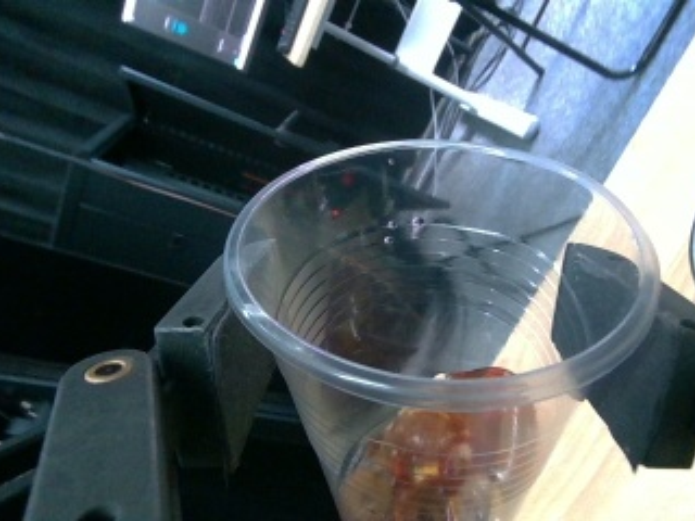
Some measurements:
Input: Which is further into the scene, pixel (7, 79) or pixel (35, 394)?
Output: pixel (7, 79)
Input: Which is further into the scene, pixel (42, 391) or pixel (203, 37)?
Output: pixel (203, 37)
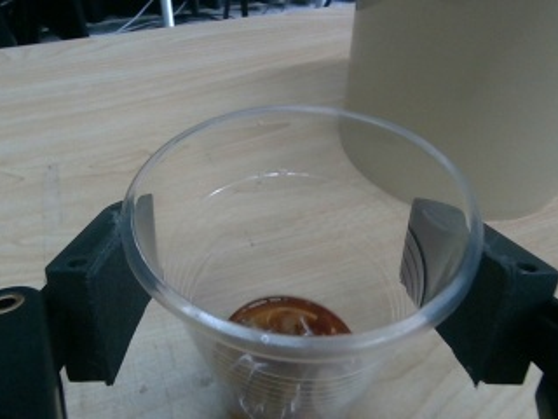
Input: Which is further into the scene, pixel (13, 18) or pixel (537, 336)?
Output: pixel (13, 18)
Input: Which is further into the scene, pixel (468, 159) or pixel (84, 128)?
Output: pixel (84, 128)
